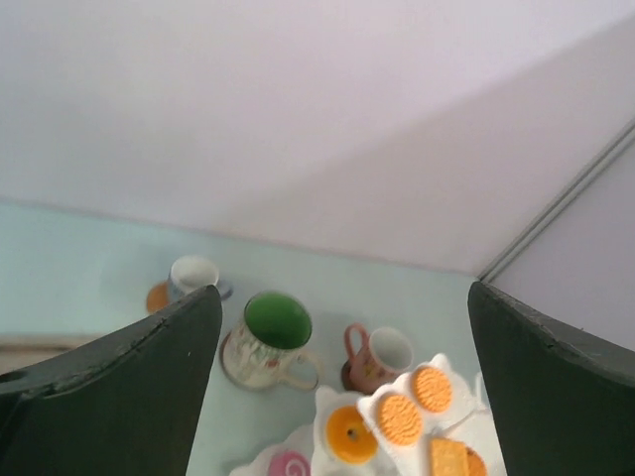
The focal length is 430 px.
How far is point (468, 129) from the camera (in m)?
0.80
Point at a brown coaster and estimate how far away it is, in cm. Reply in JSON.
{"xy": [158, 295], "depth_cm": 68.4}
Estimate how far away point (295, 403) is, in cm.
66.6
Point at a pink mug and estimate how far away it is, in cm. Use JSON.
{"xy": [379, 362], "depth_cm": 65.6}
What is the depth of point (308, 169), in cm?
77.8
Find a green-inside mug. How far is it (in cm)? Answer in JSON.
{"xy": [277, 352], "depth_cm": 57.2}
